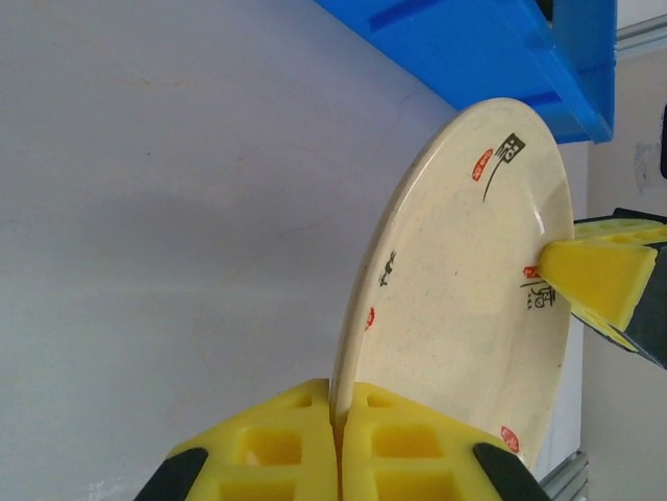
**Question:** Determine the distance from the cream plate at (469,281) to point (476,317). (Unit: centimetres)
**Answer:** 1.7 cm

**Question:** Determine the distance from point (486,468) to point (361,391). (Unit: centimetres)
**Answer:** 3.1 cm

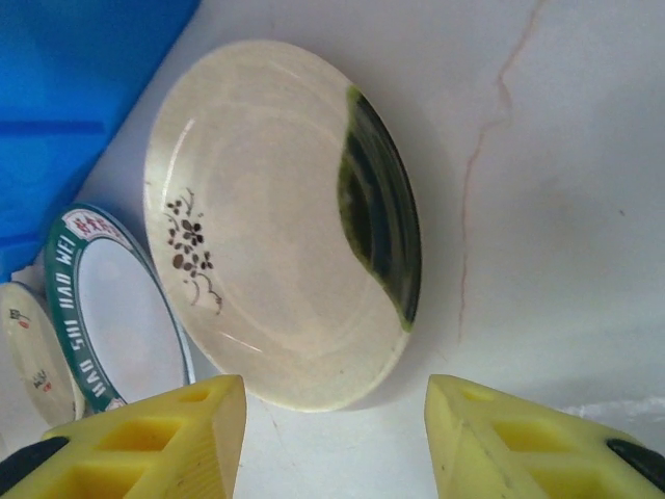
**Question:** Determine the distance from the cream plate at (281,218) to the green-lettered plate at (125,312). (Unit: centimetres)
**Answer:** 16.8 cm

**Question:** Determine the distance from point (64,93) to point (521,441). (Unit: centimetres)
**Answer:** 21.5 cm

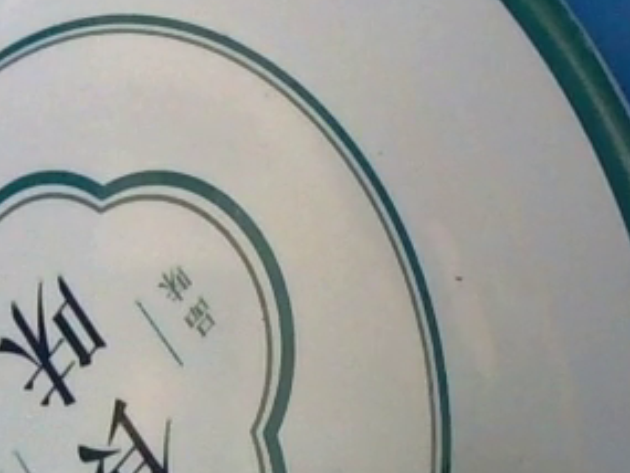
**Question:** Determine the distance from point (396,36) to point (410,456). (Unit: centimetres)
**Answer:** 5.1 cm

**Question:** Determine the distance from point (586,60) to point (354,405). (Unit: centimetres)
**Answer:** 5.1 cm

